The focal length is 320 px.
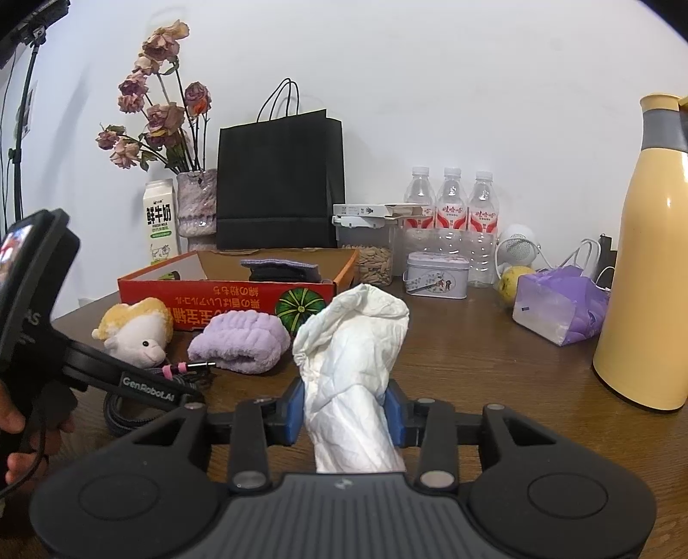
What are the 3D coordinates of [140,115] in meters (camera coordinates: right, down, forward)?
(-0.635, -0.603, 0.703)

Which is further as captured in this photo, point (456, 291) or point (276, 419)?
point (456, 291)

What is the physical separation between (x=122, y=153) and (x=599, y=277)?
1.032 m

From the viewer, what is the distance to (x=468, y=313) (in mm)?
448

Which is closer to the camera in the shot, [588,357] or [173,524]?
[173,524]

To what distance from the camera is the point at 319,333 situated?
0.143 m

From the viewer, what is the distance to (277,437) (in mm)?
91

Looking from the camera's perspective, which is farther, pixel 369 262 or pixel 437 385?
pixel 369 262

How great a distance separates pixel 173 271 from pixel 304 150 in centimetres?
31.8

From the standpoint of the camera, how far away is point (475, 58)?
18.18 inches

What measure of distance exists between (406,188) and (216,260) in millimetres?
403

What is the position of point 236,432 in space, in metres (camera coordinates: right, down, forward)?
(-0.028, 0.031, 0.074)

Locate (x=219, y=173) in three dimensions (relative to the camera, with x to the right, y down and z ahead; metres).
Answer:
(-0.260, -0.283, 0.585)

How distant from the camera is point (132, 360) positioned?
25.5 centimetres

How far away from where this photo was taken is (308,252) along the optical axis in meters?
0.552

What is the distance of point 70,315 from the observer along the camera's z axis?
447 mm

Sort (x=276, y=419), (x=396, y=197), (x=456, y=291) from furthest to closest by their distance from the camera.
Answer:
(x=396, y=197) → (x=456, y=291) → (x=276, y=419)

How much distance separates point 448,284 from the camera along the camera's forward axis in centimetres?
50.8

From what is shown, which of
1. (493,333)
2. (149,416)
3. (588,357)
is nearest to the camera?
(149,416)

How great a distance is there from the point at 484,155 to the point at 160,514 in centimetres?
67.6

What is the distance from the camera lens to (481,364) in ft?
1.008

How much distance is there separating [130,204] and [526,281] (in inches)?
42.15

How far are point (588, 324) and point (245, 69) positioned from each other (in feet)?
2.842
